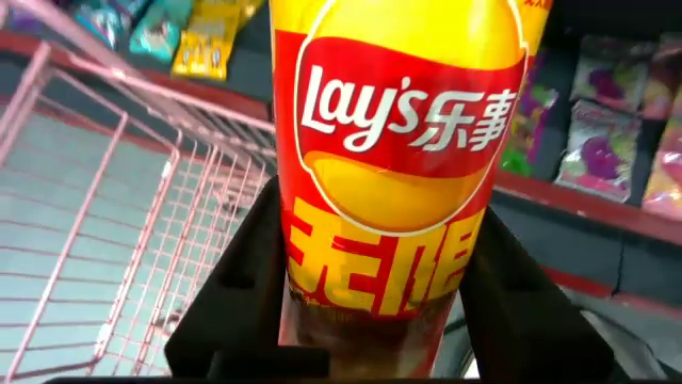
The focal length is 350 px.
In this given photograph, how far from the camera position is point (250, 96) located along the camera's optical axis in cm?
64.4

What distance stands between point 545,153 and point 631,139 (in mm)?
134

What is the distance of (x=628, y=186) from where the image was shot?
0.54 metres

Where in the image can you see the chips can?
[396,160]

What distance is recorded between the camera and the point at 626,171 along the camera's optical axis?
547 mm

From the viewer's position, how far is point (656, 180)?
54.8cm

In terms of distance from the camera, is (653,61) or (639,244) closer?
(653,61)

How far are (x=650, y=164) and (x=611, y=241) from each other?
483 mm

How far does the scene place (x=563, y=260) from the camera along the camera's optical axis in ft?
3.15

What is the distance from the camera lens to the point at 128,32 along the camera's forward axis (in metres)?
0.67

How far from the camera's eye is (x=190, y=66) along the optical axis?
651 mm

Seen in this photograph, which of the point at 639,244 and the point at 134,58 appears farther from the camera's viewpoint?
the point at 639,244

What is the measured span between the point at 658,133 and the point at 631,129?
1.56 inches

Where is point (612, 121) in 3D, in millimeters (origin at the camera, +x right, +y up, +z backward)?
(447, 127, -575)

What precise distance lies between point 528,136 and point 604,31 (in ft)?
0.86

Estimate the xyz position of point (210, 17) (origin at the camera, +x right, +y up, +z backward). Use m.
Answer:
(-0.264, 0.354, -0.676)

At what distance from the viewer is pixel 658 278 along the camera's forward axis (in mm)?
901
